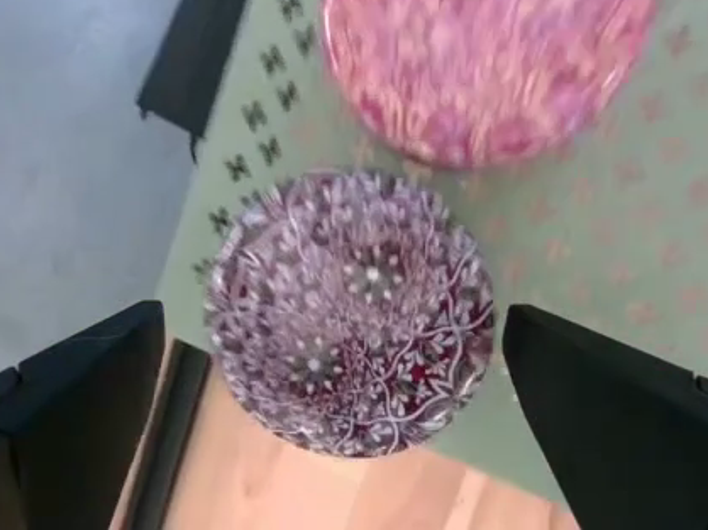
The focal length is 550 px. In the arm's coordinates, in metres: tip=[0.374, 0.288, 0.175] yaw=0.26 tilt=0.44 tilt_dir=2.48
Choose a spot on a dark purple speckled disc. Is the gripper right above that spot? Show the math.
Dark purple speckled disc: pixel (348, 310)
Spot straight below the gripper: (331, 326)
Gap right in the picture ≈ 0.004 m
Gap up in the picture ≈ 0.004 m
Picture right, in the arm's axes = (cos(yaw), sin(yaw)) = (cos(0.26), sin(0.26)) = (0.966, 0.257)
Picture up, in the arm's axes = (-sin(yaw), cos(yaw)) = (-0.257, 0.966)
Move = gap right × picture right + gap up × picture up = 0.004 × (0.966, 0.257) + 0.004 × (-0.257, 0.966) = (0.003, 0.005) m
Target = tip + move = (0.374, 0.288) + (0.003, 0.005) = (0.377, 0.293) m
Distance to move = √(0.003² + 0.005²) = 0.006 m
Lined up (within 0.02 m)? 0.006 < 0.02, so yes
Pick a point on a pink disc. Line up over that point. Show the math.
Pink disc: pixel (490, 31)
Spot straight below the gripper: (331, 326)
Gap right in the picture ≈ 0.030 m
Gap up in the picture ≈ 0.056 m
Picture right, in the arm's axes = (cos(yaw), sin(yaw)) = (cos(0.26), sin(0.26)) = (0.966, 0.257)
Picture up, in the arm's axes = (-sin(yaw), cos(yaw)) = (-0.257, 0.966)
Move = gap right × picture right + gap up × picture up = 0.030 × (0.966, 0.257) + 0.056 × (-0.257, 0.966) = (0.015, 0.062) m
Target = tip + move = (0.374, 0.288) + (0.015, 0.062) = (0.389, 0.350) m
Distance to move = √(0.015² + 0.062²) = 0.064 m
Lined up already (within 0.02 m)? 0.064 ≥ 0.02, so no
